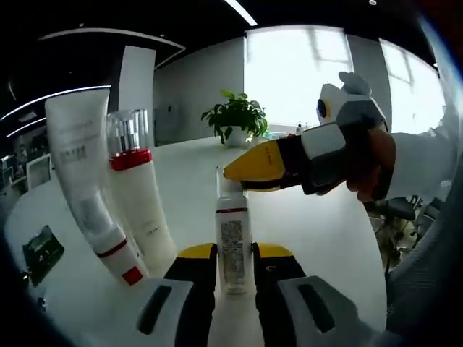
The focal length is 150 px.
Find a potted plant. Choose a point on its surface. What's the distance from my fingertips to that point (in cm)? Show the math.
Where the fingertips would meet: at (231, 232), depth ≈ 12.4 cm
Potted plant: at (236, 118), depth ≈ 80.4 cm
Forward = object depth - fingertip depth = 80.4 - 12.4 = 68.0 cm
Right of the fingertips ≈ 1.6 cm
Down from the fingertips ≈ -35.2 cm
Straight-line distance = sqrt(forward^2 + right^2 + down^2) = sqrt(68.0^2 + 1.6^2 + (-35.2)^2) = 76.6 cm
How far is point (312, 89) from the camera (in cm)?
176.4
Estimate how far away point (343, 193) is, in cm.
30.4
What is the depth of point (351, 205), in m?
0.250
